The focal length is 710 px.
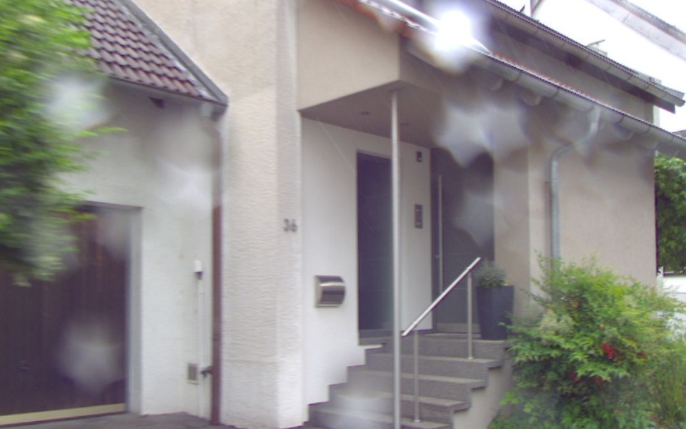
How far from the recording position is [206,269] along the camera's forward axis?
7944mm

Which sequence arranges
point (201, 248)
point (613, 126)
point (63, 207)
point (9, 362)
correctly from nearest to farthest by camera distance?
point (9, 362)
point (63, 207)
point (201, 248)
point (613, 126)

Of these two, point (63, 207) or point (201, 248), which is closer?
point (63, 207)

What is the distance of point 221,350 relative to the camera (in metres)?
7.57

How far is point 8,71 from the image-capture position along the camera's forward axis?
3.00m

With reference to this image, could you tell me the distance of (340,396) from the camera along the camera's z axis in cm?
758

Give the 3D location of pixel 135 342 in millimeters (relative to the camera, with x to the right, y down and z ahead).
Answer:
(-2398, 1419, 7920)

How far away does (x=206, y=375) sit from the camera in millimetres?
7715

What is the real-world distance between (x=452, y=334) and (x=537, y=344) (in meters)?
1.38

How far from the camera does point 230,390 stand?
7.47 meters

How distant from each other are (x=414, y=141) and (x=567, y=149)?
5.92 ft

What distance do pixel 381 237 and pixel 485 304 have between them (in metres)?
2.11

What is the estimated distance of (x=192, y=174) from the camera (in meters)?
8.22

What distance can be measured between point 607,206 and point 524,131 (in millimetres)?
1976

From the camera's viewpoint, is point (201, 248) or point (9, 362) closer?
point (9, 362)

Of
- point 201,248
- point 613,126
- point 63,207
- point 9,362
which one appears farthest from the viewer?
point 613,126

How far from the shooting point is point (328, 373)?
765cm

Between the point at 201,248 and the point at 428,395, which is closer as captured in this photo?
the point at 428,395

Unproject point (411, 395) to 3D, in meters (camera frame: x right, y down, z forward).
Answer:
(0.68, 1.74, 7.06)

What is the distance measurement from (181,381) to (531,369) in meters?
3.91

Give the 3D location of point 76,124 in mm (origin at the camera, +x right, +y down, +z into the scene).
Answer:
(-2851, -933, 7466)

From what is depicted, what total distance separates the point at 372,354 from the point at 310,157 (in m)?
2.27

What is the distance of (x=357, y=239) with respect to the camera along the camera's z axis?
9979 mm
